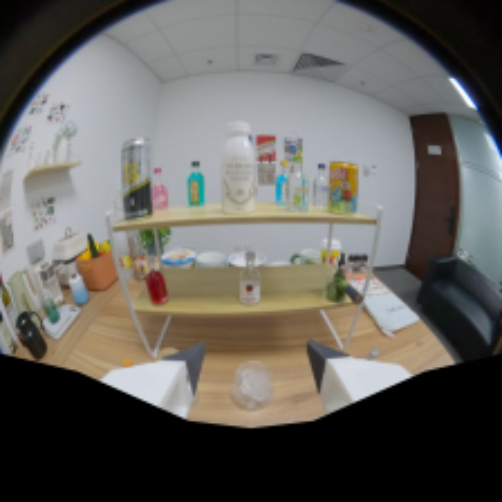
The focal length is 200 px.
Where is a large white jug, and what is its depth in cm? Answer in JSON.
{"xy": [238, 169], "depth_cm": 27.2}
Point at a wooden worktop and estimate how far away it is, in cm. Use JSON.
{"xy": [292, 352], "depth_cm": 42.6}
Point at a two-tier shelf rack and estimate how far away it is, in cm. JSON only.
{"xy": [211, 283], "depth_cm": 44.0}
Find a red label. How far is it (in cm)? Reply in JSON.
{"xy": [249, 287], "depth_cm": 34.4}
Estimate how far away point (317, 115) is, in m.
1.730
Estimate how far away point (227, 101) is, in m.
1.652
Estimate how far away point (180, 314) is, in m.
0.337
